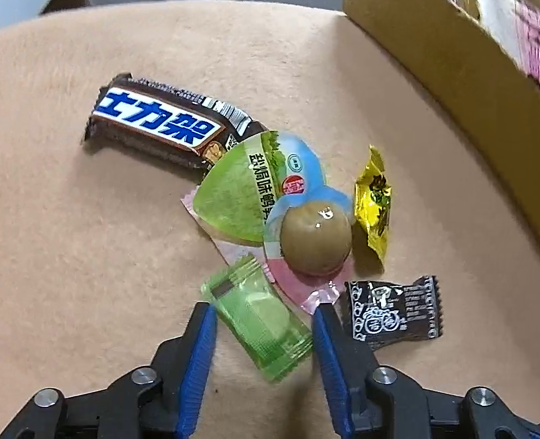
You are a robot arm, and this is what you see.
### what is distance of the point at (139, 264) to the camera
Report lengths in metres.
0.124 metres

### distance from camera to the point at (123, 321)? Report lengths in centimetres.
11.6 centimetres

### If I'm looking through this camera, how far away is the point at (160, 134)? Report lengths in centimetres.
12.3 centimetres

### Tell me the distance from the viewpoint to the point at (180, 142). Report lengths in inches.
4.9 inches

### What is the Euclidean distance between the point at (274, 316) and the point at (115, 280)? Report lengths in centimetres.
6.4 centimetres

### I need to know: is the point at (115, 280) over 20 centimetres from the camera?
No

